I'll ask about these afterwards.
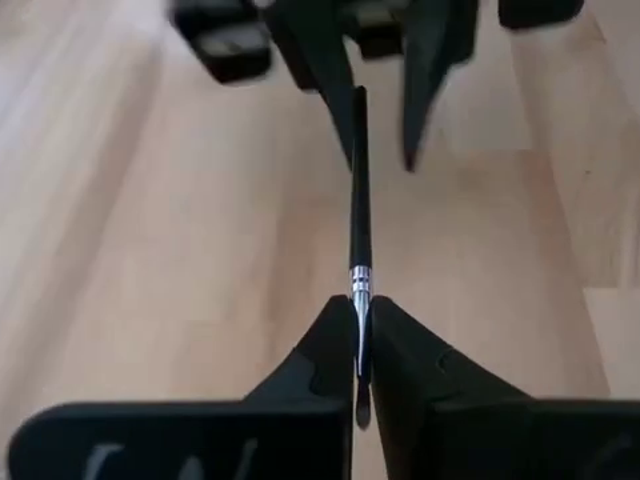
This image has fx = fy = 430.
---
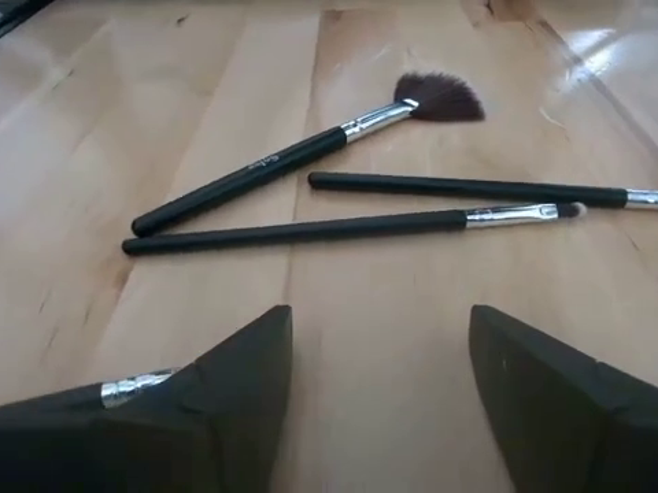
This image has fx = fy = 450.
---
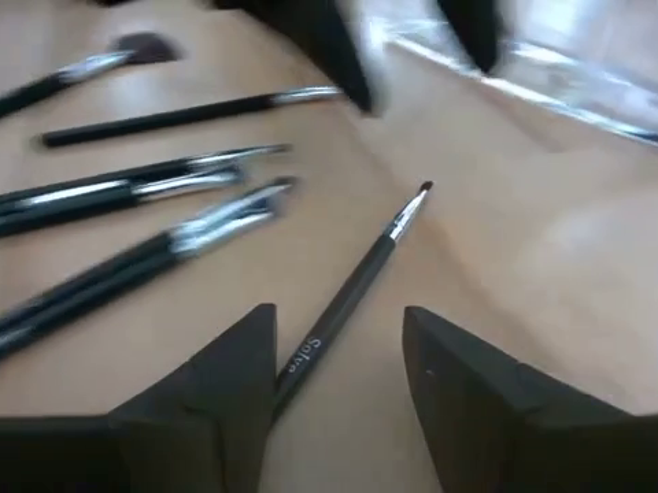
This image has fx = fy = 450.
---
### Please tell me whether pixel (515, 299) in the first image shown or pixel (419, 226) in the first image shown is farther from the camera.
pixel (419, 226) in the first image shown

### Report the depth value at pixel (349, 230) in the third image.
6 inches

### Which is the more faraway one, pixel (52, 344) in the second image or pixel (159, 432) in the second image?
pixel (52, 344) in the second image

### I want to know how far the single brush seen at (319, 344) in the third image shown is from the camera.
5 inches

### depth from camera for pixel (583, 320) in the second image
4 inches

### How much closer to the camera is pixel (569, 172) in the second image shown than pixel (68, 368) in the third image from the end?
2 inches

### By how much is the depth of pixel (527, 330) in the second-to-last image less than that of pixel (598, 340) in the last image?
2 inches

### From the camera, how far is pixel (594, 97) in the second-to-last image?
8 inches

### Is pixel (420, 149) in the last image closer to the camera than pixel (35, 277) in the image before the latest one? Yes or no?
no

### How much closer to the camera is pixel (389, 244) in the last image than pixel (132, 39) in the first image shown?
9 inches

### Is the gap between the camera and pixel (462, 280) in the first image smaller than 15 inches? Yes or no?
yes

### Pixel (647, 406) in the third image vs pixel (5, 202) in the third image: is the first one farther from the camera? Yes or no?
no

